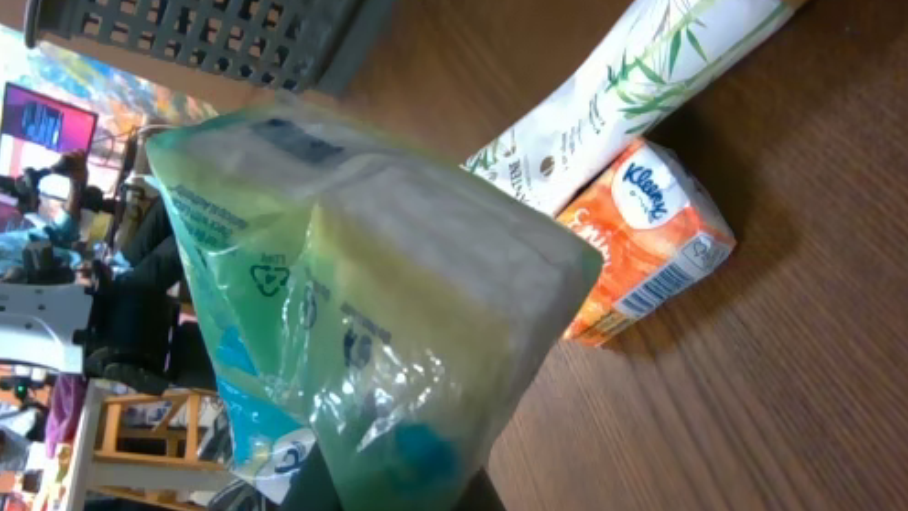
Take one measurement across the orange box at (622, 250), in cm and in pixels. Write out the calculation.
Actual size ≈ 5.5 cm
Edges: (577, 198), (665, 299)
Size in the image = sqrt((665 - 577)^2 + (299 - 198)^2) = 134 px
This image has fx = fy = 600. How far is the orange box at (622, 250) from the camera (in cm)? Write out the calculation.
Depth = focal length * actual size / size in the image = 600 * 5.5 / 134 = 24.6 cm
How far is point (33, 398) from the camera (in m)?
2.807
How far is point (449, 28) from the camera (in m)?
0.457
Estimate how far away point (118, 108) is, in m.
2.691
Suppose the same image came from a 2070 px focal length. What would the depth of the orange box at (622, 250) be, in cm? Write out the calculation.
Depth = focal length * actual size / size in the image = 2070 * 5.5 / 134 = 85.0 cm
